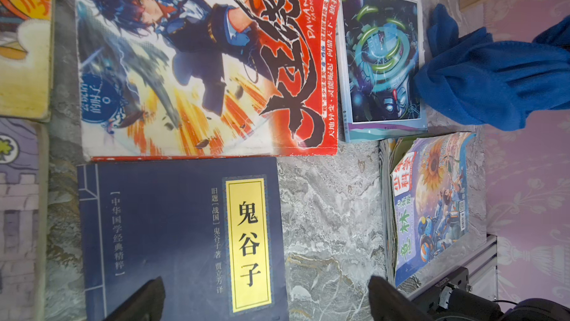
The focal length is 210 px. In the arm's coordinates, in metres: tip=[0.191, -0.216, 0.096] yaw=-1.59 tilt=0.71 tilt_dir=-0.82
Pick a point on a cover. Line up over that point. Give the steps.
Cover: pixel (380, 32)
Spot straight below the gripper: (214, 241)
Gap right in the picture ≈ 0.222 m
Gap up in the picture ≈ 0.214 m
Picture right, in the arm's axes = (cos(yaw), sin(yaw)) = (cos(-1.59), sin(-1.59)) = (-0.019, -1.000)
Picture up, in the arm's axes = (-sin(yaw), cos(yaw)) = (1.000, -0.019)
Move = gap right * picture right + gap up * picture up = 0.222 * (-0.019, -1.000) + 0.214 * (1.000, -0.019) = (0.210, -0.226) m
Goal = tip + move = (0.191, -0.216) + (0.210, -0.226) = (0.401, -0.442) m
Distance to move = sqrt(0.210^2 + (-0.226)^2) = 0.309 m
Lined up to begin with (within 0.02 m)? 0.309 >= 0.02, so no
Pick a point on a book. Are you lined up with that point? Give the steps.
Book: pixel (183, 221)
Spot straight below the gripper: (214, 241)
Gap right in the picture ≈ -0.020 m
Gap up in the picture ≈ 0.015 m
Picture right, in the arm's axes = (cos(yaw), sin(yaw)) = (cos(-1.59), sin(-1.59)) = (-0.019, -1.000)
Picture up, in the arm's axes = (-sin(yaw), cos(yaw)) = (1.000, -0.019)
Move = gap right * picture right + gap up * picture up = -0.020 * (-0.019, -1.000) + 0.015 * (1.000, -0.019) = (0.015, 0.020) m
Goal = tip + move = (0.191, -0.216) + (0.015, 0.020) = (0.206, -0.196) m
Distance to move = sqrt(0.015^2 + 0.020^2) = 0.025 m
Lined up (within 0.02 m)? 0.025 >= 0.02, so no
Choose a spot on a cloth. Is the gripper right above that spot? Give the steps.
Cloth: pixel (486, 82)
Spot straight below the gripper: (214, 241)
Gap right in the picture ≈ 0.337 m
Gap up in the picture ≈ 0.153 m
Picture right, in the arm's axes = (cos(yaw), sin(yaw)) = (cos(-1.59), sin(-1.59)) = (-0.019, -1.000)
Picture up, in the arm's axes = (-sin(yaw), cos(yaw)) = (1.000, -0.019)
Move = gap right * picture right + gap up * picture up = 0.337 * (-0.019, -1.000) + 0.153 * (1.000, -0.019) = (0.147, -0.340) m
Goal = tip + move = (0.191, -0.216) + (0.147, -0.340) = (0.338, -0.556) m
Distance to move = sqrt(0.147^2 + (-0.340)^2) = 0.370 m
Lined up (within 0.02 m)? 0.370 >= 0.02, so no
